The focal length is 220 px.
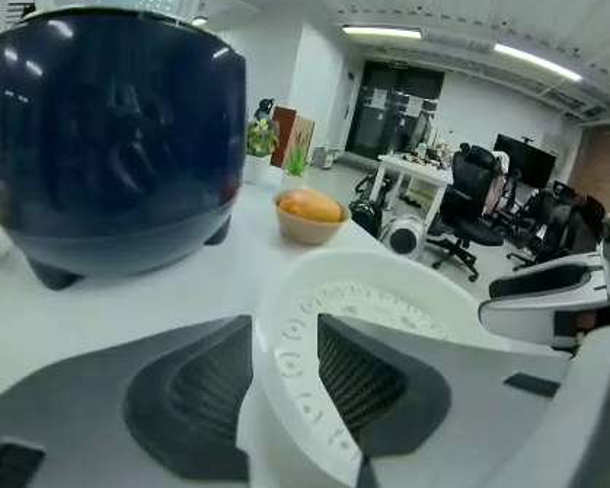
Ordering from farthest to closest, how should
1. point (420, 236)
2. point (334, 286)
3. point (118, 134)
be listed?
point (420, 236) > point (334, 286) > point (118, 134)

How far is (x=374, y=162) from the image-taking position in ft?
15.654

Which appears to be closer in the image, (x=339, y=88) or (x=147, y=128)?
(x=147, y=128)

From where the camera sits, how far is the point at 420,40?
2528mm

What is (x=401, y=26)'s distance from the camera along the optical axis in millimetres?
1946

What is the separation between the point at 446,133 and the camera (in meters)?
3.628

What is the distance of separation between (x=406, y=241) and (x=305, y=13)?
3.325 m

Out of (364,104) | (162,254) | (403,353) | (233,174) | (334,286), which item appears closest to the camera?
(403,353)

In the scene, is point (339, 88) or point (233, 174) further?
point (339, 88)

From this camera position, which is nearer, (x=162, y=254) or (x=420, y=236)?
(x=162, y=254)

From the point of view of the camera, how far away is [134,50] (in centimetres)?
7.1

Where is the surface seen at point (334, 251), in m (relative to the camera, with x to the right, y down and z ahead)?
(0.029, 0.008, 0.222)

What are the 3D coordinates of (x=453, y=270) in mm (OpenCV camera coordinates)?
(1401, 280, 1911)

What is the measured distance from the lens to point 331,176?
3.667 m

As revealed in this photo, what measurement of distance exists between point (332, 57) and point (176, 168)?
14.181 feet

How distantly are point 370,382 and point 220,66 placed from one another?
205 mm

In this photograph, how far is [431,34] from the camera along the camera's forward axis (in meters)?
2.281

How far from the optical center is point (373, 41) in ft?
9.797

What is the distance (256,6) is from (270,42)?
2.615ft

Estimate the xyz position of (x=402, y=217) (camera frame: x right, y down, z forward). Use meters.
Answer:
(0.719, -0.179, 1.551)

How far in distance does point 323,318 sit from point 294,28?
3803 millimetres

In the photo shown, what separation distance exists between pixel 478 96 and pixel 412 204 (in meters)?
2.625

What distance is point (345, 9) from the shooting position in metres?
2.249
